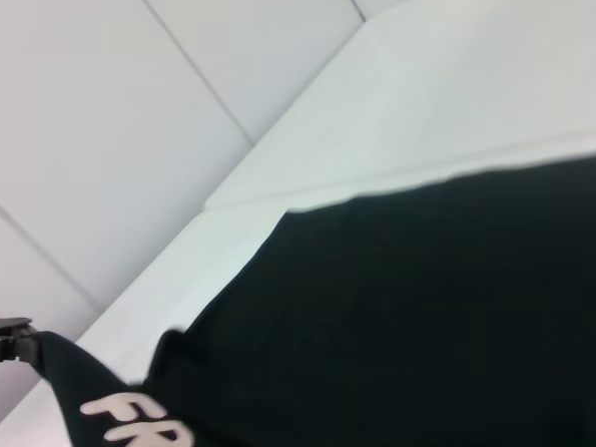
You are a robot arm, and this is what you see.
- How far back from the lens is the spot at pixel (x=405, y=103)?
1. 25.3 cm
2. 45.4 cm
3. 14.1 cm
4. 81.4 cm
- 4
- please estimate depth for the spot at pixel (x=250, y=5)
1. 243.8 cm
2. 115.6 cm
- 2
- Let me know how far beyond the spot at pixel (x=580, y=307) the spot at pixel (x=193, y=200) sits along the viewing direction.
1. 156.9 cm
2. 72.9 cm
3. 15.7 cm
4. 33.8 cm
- 2
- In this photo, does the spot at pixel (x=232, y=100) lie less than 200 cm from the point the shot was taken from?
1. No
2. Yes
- 2
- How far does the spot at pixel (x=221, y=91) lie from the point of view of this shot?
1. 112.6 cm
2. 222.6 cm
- 1
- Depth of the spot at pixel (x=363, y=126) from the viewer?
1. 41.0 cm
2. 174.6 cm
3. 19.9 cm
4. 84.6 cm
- 4
